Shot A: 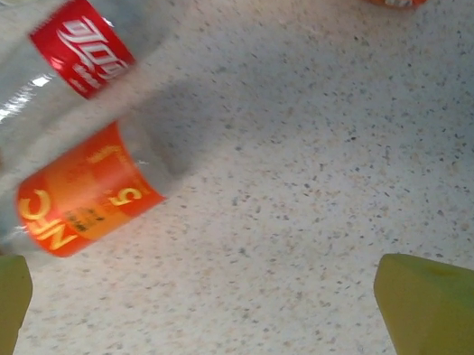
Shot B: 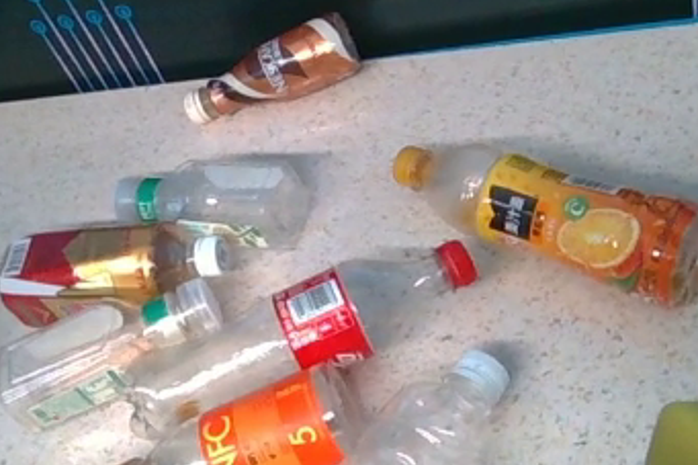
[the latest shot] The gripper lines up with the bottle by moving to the right.
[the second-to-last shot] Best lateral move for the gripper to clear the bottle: right.
